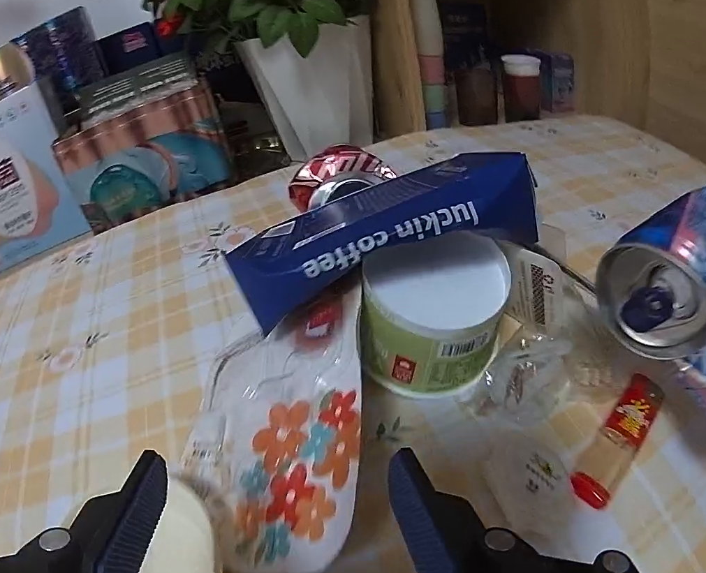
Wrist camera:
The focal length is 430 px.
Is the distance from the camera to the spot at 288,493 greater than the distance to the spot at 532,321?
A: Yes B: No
B
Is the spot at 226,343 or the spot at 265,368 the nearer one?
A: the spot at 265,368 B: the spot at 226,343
A
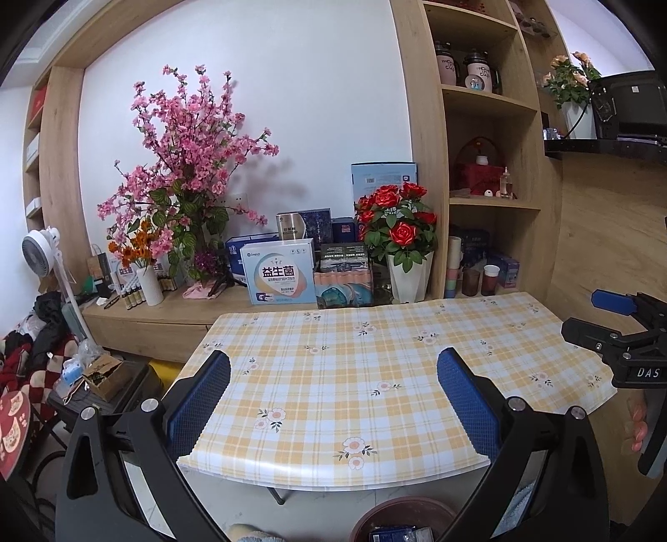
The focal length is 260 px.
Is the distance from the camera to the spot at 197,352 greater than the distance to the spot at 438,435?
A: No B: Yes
B
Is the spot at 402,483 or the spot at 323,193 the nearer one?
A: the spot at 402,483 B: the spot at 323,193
A
